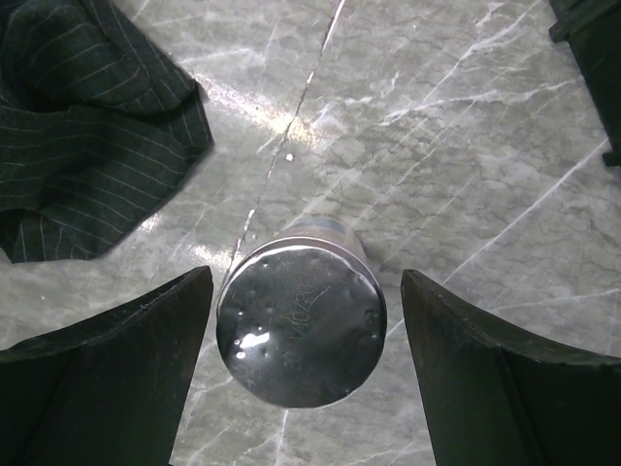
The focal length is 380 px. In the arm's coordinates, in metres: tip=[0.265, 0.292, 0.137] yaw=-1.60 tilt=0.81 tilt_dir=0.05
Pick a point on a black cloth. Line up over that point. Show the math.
Black cloth: pixel (104, 130)
Where the gripper would land: (304, 278)
Error right in the image ≈ -0.150 m
Error up in the image ≈ 0.080 m
Image right, in the arm's axes = (cos(yaw), sin(yaw)) = (cos(-1.60), sin(-1.60)) = (-0.029, -1.000)
Image up, in the arm's axes = (-sin(yaw), cos(yaw)) = (1.000, -0.029)
Move = error right × image right + error up × image up = -0.150 × (-0.029, -1.000) + 0.080 × (1.000, -0.029) = (0.084, 0.148) m
New position = tip + move = (0.265, 0.292) + (0.084, 0.148) = (0.349, 0.440) m
Distance to move = √(0.084² + 0.148²) = 0.170 m
Lined up to begin with (within 0.02 m)? 0.170 ≥ 0.02, so no
